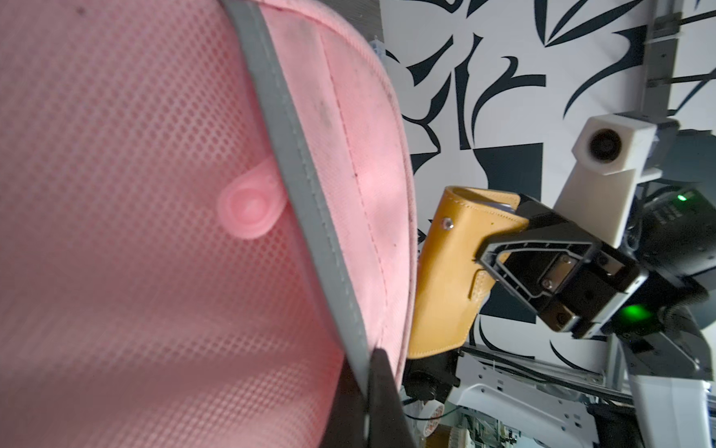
Query: Which one is deeper in the image, the surface at (135, 132) or the surface at (534, 335)?
Result: The surface at (534, 335)
Query: In terms of distance to the camera, which is greater: the surface at (126, 189) or the surface at (549, 88)?
Result: The surface at (549, 88)
Query: What's the z-distance of the surface at (501, 244) from the camera? Roughly is fine.
Result: Approx. 0.17m
Query: Let me know the depth of the surface at (443, 111). Roughly is fine.
Result: Approx. 0.60m
